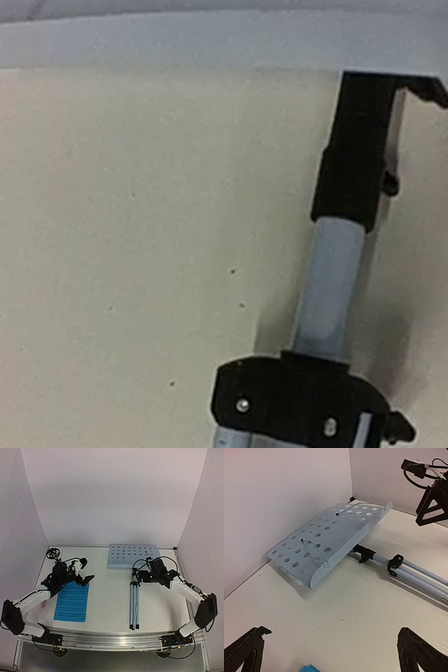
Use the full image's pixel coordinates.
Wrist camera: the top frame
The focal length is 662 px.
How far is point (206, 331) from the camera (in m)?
0.289
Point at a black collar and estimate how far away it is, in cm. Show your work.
Location: (306, 402)
Edge pixels: (216, 378), (414, 431)
Span in pixels = sqrt((414 - 216)^2 + (431 - 378)^2) = 205 px
Actual span: about 7.3 cm
Distance = focal length * actual span / span in pixels = 662 * 7.3 / 205 = 23.6 cm
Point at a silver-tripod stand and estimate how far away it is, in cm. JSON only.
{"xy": [325, 264], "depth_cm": 23.5}
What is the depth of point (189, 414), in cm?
28.4
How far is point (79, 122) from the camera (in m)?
0.333
